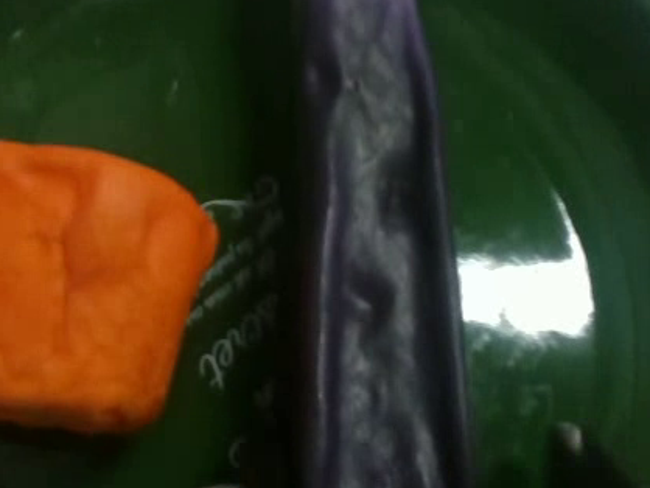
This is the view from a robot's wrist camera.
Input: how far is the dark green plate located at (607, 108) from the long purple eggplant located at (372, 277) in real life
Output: 8.9 centimeters
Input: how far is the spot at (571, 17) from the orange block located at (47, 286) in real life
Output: 13.8 centimeters
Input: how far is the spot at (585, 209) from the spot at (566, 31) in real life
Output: 4.2 centimeters
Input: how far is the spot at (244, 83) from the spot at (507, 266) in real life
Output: 7.8 centimeters
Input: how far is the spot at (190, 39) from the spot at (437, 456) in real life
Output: 12.2 centimeters
